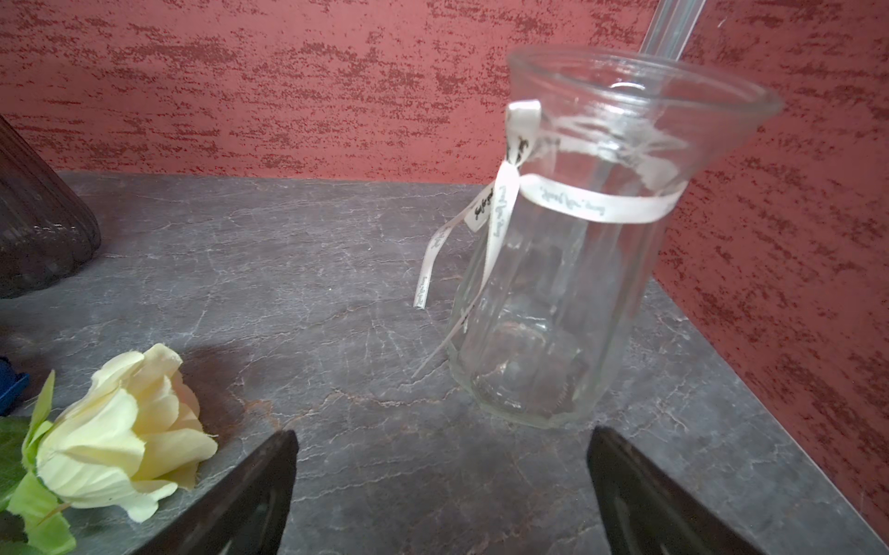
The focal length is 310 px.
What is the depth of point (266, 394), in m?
0.200
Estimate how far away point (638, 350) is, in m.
0.253
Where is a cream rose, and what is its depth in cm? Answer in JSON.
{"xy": [125, 446], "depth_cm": 12.9}
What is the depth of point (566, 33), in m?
0.367
